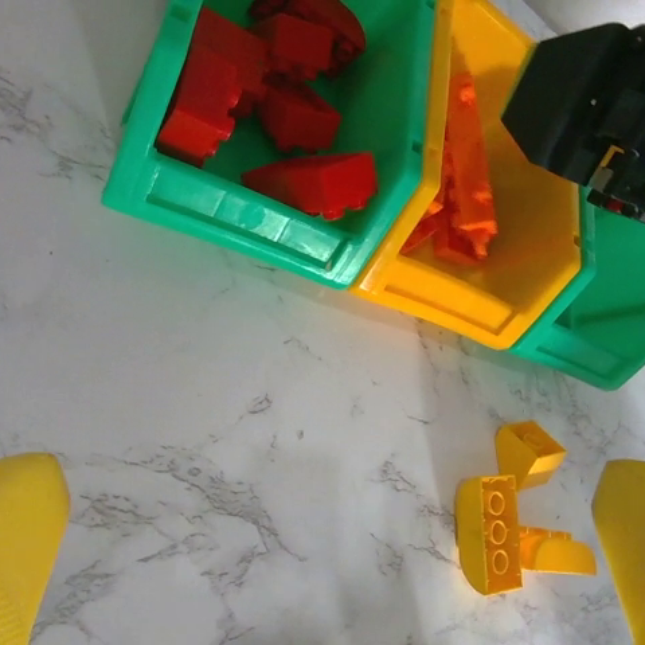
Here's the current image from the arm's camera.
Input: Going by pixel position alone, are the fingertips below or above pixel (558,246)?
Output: below
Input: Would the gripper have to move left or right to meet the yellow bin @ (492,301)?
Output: right
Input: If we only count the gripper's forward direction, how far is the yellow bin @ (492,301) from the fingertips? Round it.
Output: approximately 0.20m
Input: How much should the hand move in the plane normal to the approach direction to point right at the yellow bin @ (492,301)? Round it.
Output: 0.09m right; 0.07m down
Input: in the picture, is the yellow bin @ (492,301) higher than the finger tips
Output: yes
